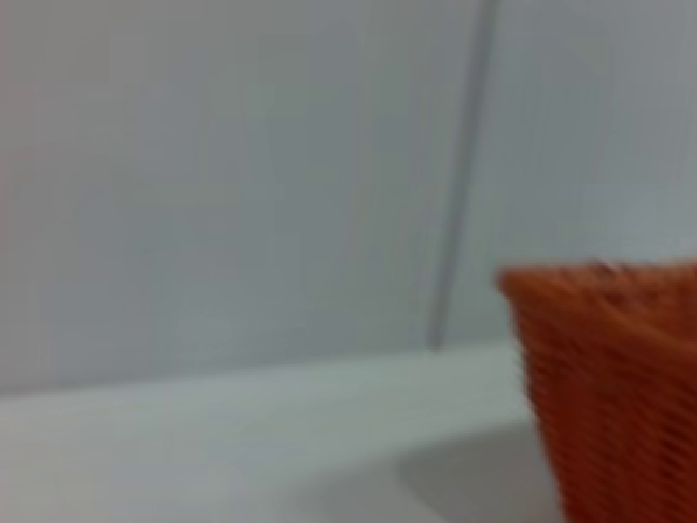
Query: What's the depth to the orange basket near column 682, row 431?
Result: 35.8 centimeters.
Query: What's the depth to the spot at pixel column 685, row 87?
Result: 65.8 centimeters.
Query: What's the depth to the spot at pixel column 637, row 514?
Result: 38.7 centimeters.
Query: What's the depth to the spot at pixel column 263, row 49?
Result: 49.8 centimeters.
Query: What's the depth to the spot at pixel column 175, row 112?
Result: 48.6 centimeters.
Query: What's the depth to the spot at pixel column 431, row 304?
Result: 61.3 centimeters.
